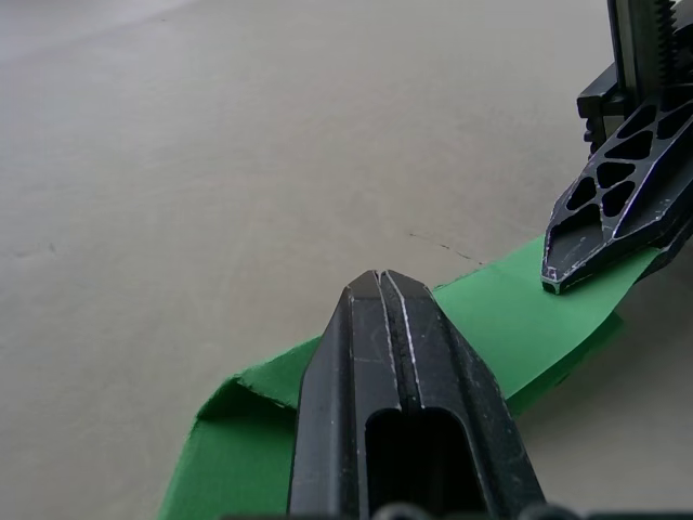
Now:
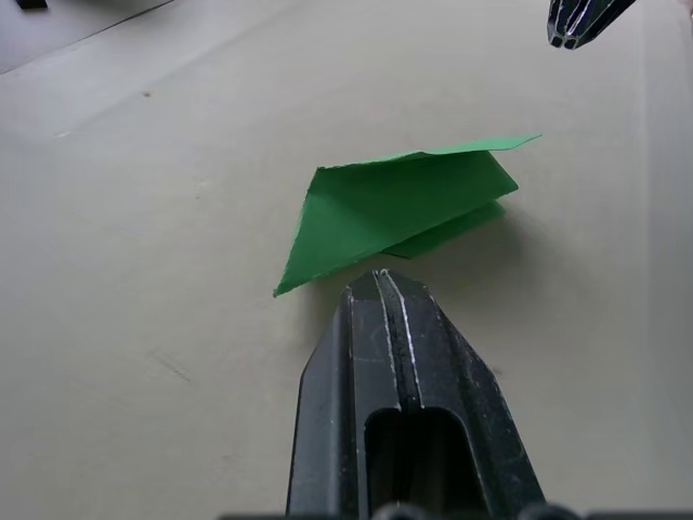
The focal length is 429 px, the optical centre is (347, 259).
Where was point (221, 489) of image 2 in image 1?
out of view
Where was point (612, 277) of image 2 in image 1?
out of view
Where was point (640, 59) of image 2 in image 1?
out of view
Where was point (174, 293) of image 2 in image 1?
out of view
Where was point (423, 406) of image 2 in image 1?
on the gripper
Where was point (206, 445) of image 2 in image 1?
out of view
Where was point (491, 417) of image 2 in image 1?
on the gripper
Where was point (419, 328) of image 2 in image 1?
on the gripper
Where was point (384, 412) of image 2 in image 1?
on the gripper
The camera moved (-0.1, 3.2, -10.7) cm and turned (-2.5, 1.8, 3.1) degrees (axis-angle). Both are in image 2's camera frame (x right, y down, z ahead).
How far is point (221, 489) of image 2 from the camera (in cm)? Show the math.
Same point in image 1: out of view, so can't triangulate
Depth by eye ≈ 11.7 cm
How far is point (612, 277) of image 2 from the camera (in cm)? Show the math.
Same point in image 1: out of view, so can't triangulate
Depth by eye ≈ 19.8 cm
